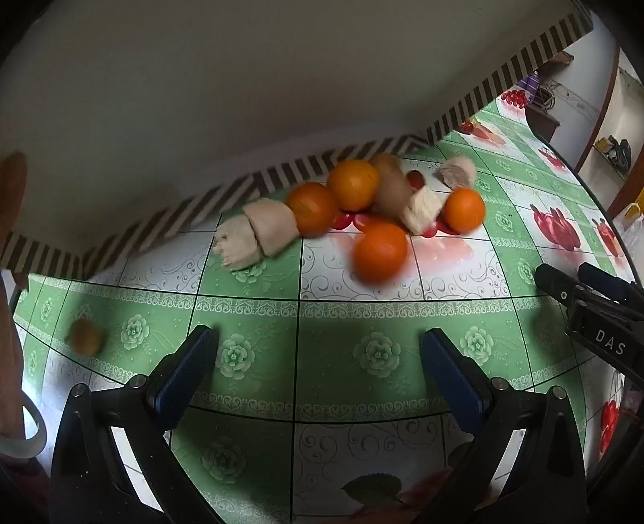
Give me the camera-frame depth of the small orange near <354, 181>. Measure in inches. The depth is 5.4 inches.
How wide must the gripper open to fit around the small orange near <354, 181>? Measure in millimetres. About 30 millimetres, judging by the image.
